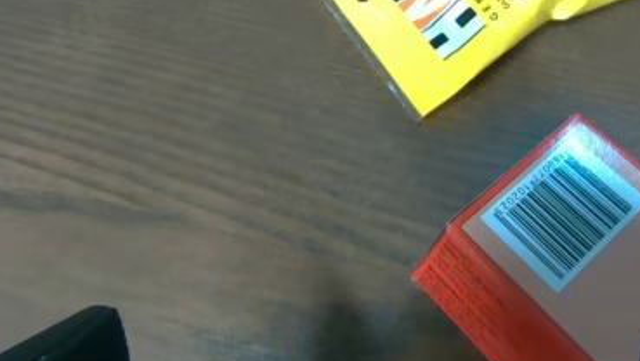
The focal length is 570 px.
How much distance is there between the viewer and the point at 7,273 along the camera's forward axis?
0.212 m

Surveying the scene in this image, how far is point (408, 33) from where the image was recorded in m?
0.220

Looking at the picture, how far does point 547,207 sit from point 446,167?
0.196 feet

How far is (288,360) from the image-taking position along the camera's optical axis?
18.7 centimetres

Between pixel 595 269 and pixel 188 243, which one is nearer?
pixel 595 269

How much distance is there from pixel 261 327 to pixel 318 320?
1.9 centimetres

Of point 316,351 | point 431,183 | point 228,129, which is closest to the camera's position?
point 316,351

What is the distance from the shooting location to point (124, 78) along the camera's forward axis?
24.7 centimetres

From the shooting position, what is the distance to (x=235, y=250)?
0.675ft

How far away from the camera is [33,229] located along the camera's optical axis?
21.9 centimetres

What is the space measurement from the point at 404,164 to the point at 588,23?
10.9 cm

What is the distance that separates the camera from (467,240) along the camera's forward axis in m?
0.155

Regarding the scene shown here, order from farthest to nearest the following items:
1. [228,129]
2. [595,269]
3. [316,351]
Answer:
[228,129] > [316,351] > [595,269]

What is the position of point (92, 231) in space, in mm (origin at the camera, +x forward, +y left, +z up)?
(215, 81, -18)

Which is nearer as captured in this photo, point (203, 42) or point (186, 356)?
point (186, 356)

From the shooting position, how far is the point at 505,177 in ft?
0.528

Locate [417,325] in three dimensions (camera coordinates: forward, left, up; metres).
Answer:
(0.186, -0.032, -0.047)

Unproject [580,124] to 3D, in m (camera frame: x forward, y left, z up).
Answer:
(0.165, -0.080, 0.017)

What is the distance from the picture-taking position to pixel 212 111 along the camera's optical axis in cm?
23.4

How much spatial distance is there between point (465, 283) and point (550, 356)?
0.095 ft

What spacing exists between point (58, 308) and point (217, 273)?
5.4 cm

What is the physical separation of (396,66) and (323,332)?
103mm

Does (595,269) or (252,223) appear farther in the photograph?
(252,223)
